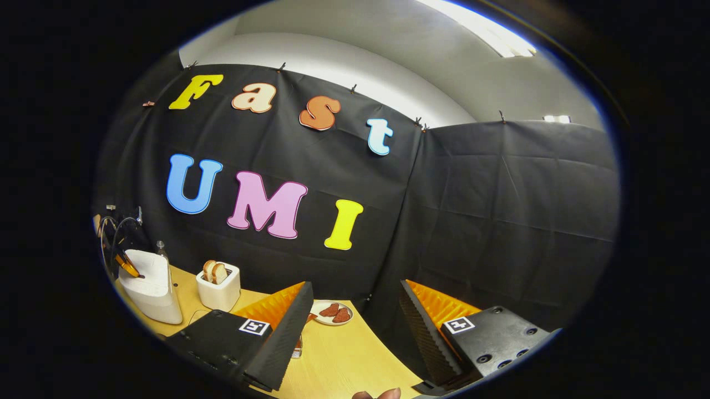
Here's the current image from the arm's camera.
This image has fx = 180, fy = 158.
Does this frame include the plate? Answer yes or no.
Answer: Yes
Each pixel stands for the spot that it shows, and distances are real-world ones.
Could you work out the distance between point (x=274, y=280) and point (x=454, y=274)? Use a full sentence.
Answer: The 3D distance between point (x=274, y=280) and point (x=454, y=274) comes to 90.7 cm.
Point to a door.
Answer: I can't spot any door.
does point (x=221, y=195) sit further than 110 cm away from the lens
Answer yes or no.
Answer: No
